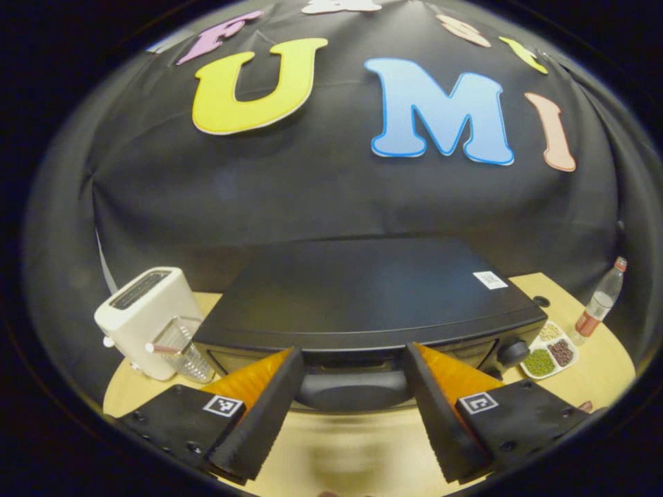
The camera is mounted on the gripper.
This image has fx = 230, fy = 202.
<question>depth from camera for pixel (x=454, y=99)
In inches, please. No need to be exact.</question>
<answer>Roughly 12 in.</answer>
<question>Where along the depth axis is pixel (x=287, y=357), counting from the camera? In inches, please. No need to be exact.</question>
<answer>Depth: 5 in.</answer>
<question>What's the depth to pixel (x=356, y=184)? In inches, please. No need to be exact.</question>
<answer>It's 17 in away.</answer>
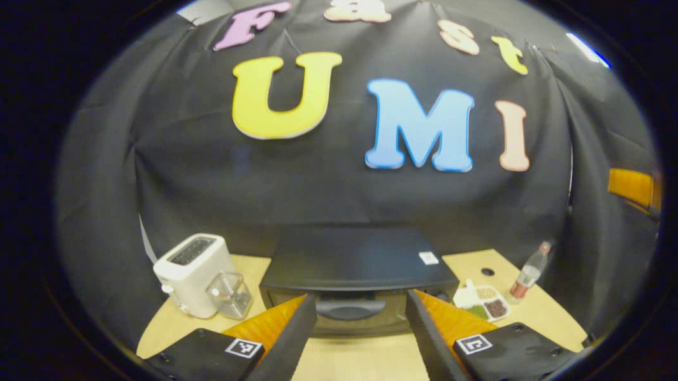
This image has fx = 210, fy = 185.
<question>depth from camera for the white toaster at pixel (x=192, y=273)
In inches, please. No need to be exact.</question>
<answer>Roughly 13 in.</answer>
<question>Where along the depth axis is pixel (x=276, y=90), counting from the camera? In inches, please. No need to be exact.</question>
<answer>Depth: 22 in.</answer>
<question>What's the depth to the door handle at pixel (x=350, y=306)? In inches, please. No need to be exact.</question>
<answer>It's 10 in away.</answer>
